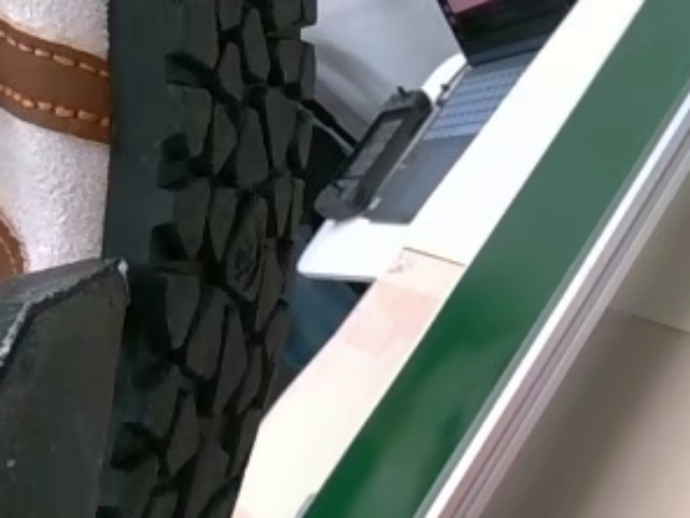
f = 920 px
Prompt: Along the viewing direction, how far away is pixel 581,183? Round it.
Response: 44 centimetres

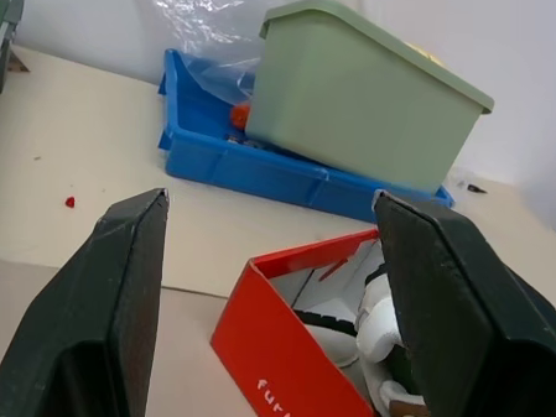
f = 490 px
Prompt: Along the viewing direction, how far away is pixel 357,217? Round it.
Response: 58 centimetres

